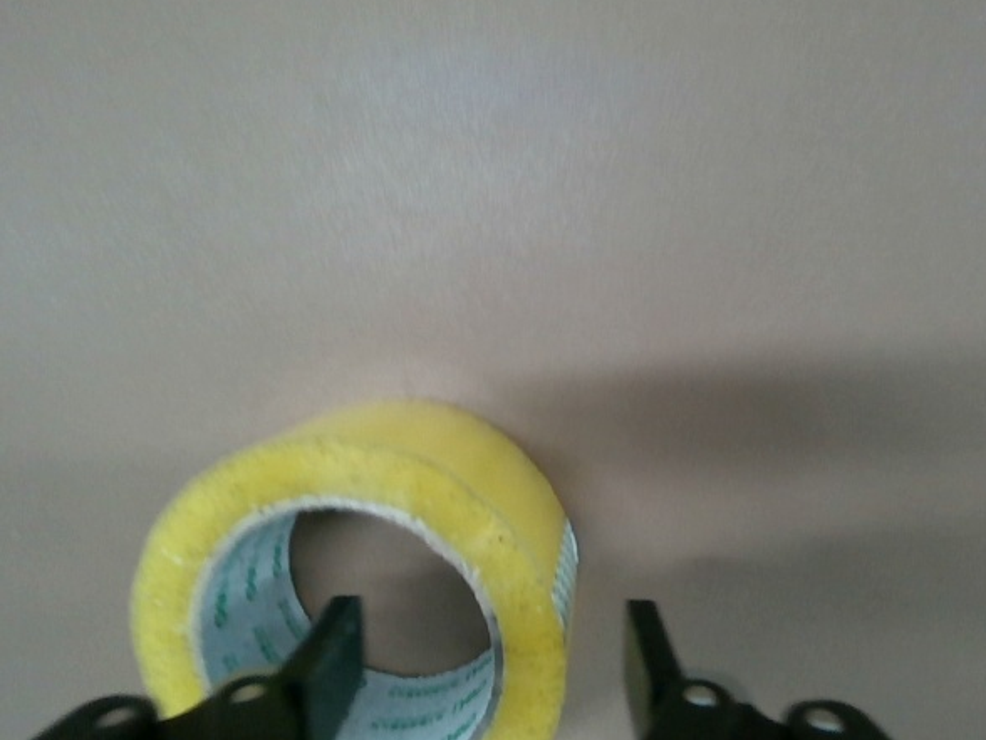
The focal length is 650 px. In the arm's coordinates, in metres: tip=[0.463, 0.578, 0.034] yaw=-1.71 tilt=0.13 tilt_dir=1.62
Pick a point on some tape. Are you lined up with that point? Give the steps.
Tape: at (488, 494)
Where the gripper would land: (498, 629)
Gap right in the image ~ 0.002 m
Gap up in the image ~ 0.039 m
Image right, in the arm's axes = (cos(yaw), sin(yaw)) = (cos(-1.71), sin(-1.71)) = (-0.139, -0.990)
Image up, in the arm's axes = (-sin(yaw), cos(yaw)) = (0.990, -0.139)
Move = gap right * image right + gap up * image up = 0.002 * (-0.139, -0.990) + 0.039 * (0.990, -0.139) = (0.038, -0.007) m
Target = tip + move = (0.463, 0.578) + (0.038, -0.007) = (0.501, 0.571) m
Distance to move = sqrt(0.038**2 + (-0.007)**2) = 0.039 m
Lined up (within 0.02 m)? 0.039 >= 0.02, so no
